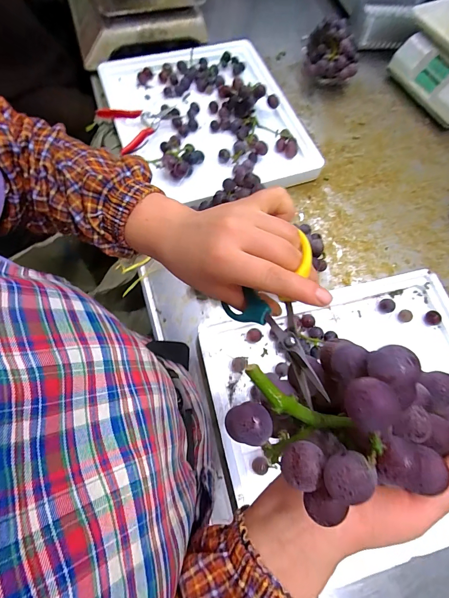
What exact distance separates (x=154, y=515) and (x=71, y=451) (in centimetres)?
6.9

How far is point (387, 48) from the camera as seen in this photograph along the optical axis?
0.839m

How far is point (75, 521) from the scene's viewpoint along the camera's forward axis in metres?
0.161

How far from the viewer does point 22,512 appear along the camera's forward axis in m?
0.153

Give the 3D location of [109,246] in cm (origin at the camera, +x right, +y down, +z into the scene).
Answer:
(-11.3, -5.1, 30.3)

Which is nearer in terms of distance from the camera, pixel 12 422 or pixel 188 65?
pixel 12 422

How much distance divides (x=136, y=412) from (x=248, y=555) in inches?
4.73

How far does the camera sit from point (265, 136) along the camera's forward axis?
2.170ft

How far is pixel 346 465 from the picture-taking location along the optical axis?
5.94 inches

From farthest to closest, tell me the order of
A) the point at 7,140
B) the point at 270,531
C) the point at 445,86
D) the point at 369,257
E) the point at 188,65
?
the point at 188,65, the point at 445,86, the point at 369,257, the point at 7,140, the point at 270,531

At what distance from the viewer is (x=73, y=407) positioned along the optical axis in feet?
0.643

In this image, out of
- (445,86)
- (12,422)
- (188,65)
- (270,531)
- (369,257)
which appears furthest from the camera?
(188,65)

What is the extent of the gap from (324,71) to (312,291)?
2.572ft

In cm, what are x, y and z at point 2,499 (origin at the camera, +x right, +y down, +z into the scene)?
(-10.6, 9.6, 14.7)

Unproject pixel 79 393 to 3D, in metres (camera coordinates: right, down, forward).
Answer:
(-0.094, 0.062, 0.201)

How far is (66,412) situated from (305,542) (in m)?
0.172

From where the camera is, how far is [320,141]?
71.8 cm

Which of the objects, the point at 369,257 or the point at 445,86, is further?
the point at 445,86

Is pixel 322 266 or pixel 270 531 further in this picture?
pixel 322 266

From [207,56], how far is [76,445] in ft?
3.134

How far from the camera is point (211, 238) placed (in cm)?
22.4

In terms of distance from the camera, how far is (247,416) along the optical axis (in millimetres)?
188

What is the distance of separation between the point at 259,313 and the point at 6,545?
0.186m
